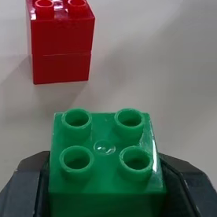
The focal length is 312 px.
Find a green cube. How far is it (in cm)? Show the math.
Position in the image: (105, 177)
Edges: (49, 181), (163, 181)
Size in pixels = 163 − 49 = 114 px
Physical size ≈ 2.9 cm
Distance = focal length × physical size / size in pixels = 312 × 2.9 / 114 = 7.9 cm
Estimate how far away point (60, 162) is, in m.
0.077
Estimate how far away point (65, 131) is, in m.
0.087
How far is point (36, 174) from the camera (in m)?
0.075
